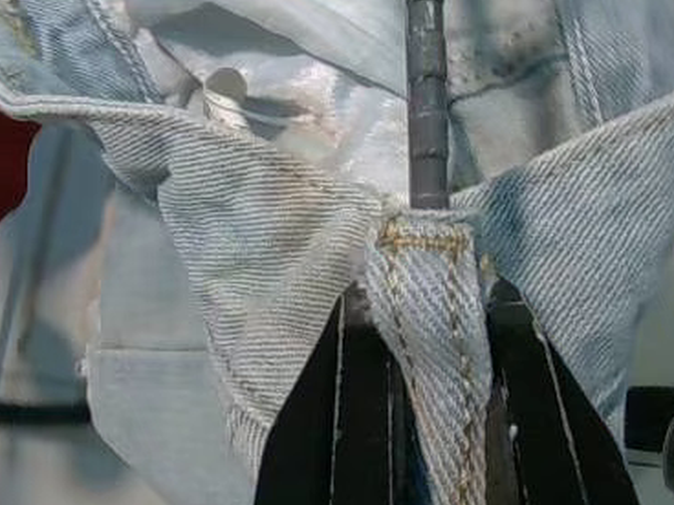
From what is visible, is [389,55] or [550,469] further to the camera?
[389,55]

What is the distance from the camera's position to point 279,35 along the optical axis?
0.16 m

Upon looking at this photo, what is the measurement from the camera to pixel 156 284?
17.4 centimetres

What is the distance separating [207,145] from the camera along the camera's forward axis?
118mm

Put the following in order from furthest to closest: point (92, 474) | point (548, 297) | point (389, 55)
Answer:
point (92, 474), point (389, 55), point (548, 297)

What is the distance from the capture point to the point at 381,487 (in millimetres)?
71

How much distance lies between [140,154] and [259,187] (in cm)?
2.5

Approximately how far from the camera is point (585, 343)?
117 millimetres

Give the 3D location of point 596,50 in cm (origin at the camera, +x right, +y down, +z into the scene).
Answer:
(5.7, -4.4, 15.6)

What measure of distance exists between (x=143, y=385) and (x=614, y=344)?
121 millimetres

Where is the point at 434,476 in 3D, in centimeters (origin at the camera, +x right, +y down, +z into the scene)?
(1.0, 2.3, 7.8)

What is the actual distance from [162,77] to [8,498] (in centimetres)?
89.6

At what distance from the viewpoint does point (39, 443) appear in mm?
921

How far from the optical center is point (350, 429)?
7.6 cm

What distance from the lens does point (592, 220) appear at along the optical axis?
4.41 inches

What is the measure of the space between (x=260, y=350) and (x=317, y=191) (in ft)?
0.10

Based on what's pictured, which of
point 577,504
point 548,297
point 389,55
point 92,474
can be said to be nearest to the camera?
point 577,504

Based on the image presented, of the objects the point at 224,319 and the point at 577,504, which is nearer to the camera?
the point at 577,504

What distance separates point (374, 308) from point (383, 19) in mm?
93

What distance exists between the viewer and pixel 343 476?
0.07 m

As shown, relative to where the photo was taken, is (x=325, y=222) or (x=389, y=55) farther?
(x=389, y=55)

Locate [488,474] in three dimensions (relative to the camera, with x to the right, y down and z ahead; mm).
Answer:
(16, 23, 78)

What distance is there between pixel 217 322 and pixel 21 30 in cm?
8.7
